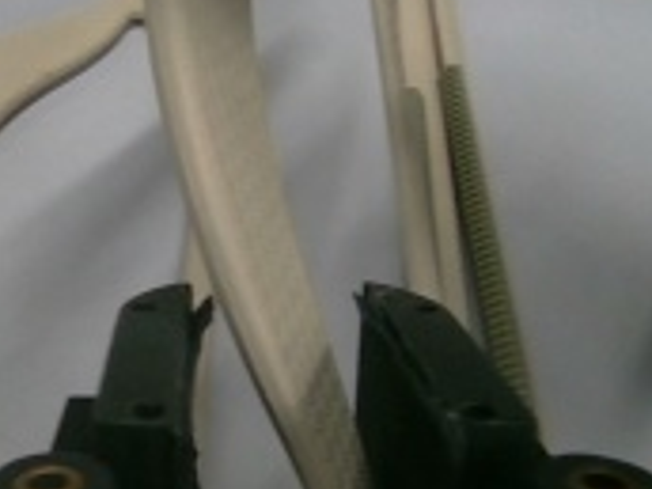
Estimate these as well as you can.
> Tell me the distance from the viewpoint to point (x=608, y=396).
19.1 cm
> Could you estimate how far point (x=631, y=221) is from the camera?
23.1 cm
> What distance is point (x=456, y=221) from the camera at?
20.2 cm
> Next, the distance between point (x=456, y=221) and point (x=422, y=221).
1.1 cm
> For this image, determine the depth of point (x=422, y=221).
19.5 cm
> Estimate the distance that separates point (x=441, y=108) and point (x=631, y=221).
5.8 cm
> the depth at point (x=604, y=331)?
20.2 cm
